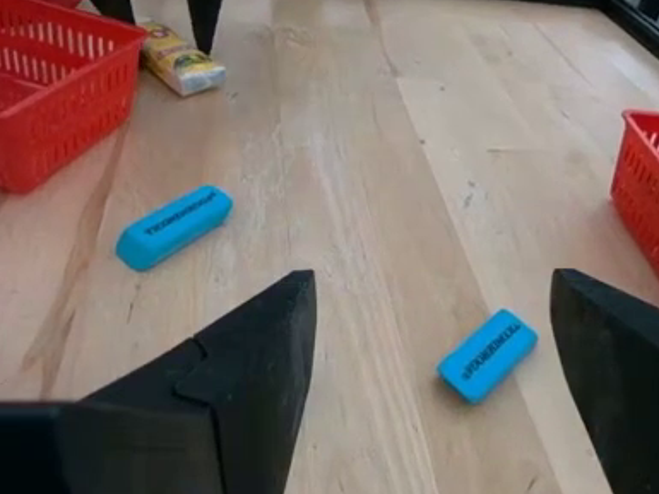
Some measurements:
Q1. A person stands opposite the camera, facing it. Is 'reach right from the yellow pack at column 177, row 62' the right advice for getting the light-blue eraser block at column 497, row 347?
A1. no

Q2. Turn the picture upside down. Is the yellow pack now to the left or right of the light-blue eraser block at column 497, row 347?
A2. right

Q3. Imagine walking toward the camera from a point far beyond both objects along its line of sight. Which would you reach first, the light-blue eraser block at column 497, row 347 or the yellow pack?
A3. the yellow pack

